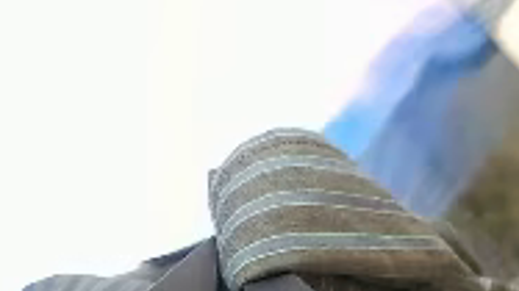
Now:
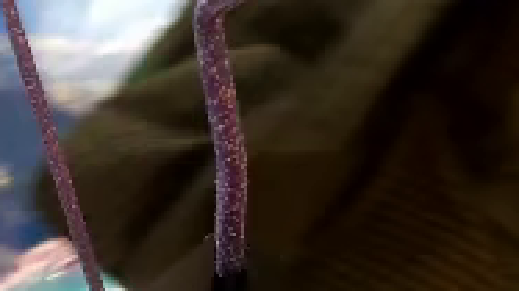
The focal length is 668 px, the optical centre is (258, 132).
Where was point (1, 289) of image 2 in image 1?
out of view
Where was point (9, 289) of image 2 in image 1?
out of view
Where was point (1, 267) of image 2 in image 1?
out of view
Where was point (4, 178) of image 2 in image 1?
out of view
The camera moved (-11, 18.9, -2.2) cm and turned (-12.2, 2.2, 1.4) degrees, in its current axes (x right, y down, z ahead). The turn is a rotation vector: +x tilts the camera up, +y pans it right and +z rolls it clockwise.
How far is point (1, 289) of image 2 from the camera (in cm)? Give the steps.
Match in image 1: out of view, so can't triangulate
Depth by eye ≈ 43.9 cm
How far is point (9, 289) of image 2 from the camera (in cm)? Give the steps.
Match in image 1: out of view, so can't triangulate
Depth by eye ≈ 44.0 cm
